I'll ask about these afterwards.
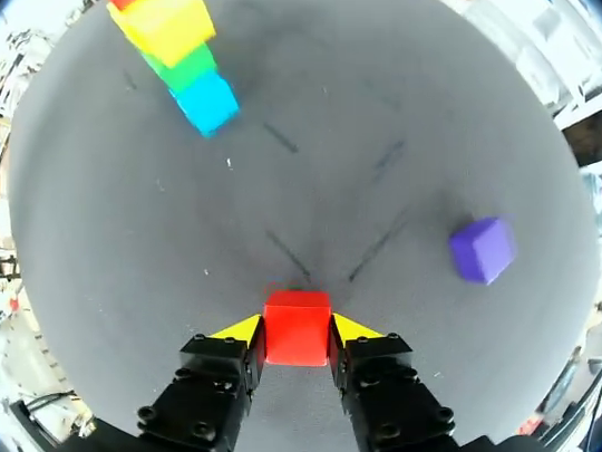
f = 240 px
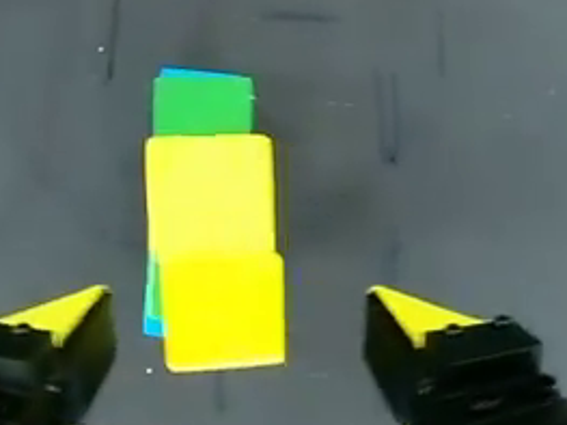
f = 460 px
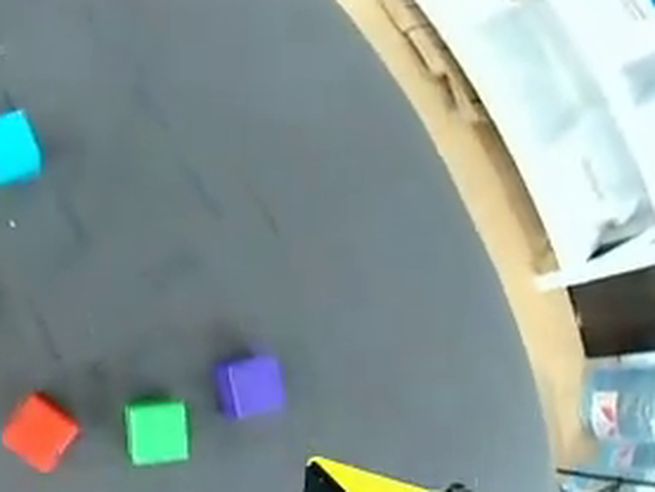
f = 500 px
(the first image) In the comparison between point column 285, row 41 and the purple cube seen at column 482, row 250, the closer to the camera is the purple cube seen at column 482, row 250.
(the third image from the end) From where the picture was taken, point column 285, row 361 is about 9.6 centimeters away.
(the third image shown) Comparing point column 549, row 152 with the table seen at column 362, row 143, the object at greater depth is point column 549, row 152.
